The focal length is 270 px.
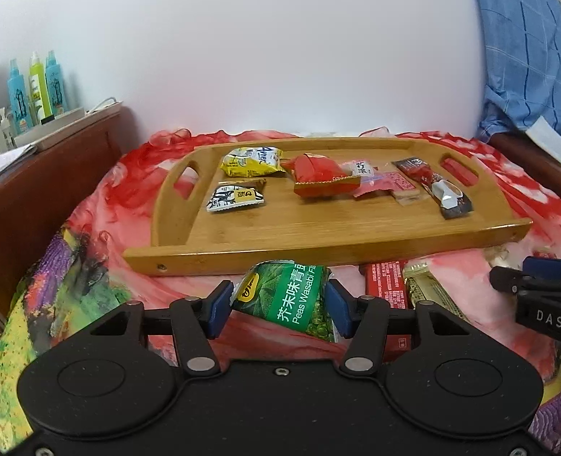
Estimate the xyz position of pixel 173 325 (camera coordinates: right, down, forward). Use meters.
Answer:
(-0.035, 0.032, 0.080)

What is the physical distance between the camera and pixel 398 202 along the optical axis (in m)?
0.26

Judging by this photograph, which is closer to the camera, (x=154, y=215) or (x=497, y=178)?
(x=154, y=215)

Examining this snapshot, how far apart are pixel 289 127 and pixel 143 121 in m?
0.37

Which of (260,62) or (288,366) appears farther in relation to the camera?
(260,62)

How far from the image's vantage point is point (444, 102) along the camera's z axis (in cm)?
56.6

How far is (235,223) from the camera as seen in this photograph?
24.4cm

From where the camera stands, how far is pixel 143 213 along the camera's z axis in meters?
0.28

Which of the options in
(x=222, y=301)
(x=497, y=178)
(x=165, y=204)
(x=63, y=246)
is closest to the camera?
(x=222, y=301)

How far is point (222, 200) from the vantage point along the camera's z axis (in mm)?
252

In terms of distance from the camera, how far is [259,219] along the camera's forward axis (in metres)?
0.25

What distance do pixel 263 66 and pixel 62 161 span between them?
459 mm

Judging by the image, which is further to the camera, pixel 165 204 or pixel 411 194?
pixel 411 194

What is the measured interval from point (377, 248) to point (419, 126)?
59.0 centimetres

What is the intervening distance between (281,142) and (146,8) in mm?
498

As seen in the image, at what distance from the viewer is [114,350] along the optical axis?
58 mm

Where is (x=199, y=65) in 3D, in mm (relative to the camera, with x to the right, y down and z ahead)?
(-186, -369, 516)

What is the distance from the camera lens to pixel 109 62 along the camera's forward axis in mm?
475

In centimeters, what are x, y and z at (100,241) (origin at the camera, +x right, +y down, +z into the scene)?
(-18.9, 1.5, 23.7)

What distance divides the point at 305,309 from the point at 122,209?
26.6 cm

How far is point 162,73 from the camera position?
1.695 ft

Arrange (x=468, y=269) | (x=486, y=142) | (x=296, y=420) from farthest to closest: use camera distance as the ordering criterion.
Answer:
(x=486, y=142) → (x=468, y=269) → (x=296, y=420)

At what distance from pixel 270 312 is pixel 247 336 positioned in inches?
1.26
